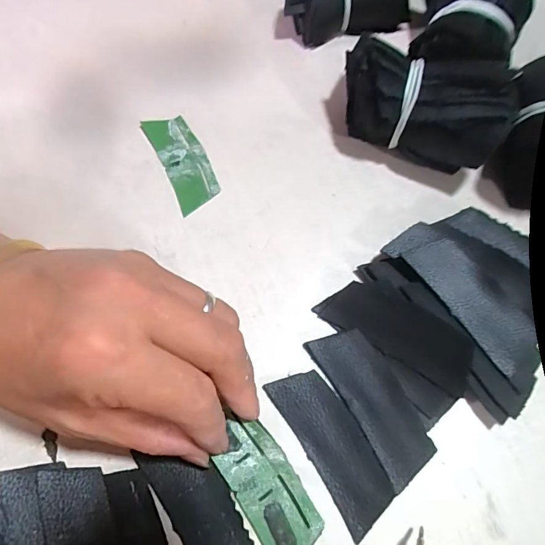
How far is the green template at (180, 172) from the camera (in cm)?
26.4
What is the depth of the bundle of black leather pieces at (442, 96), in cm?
24.2
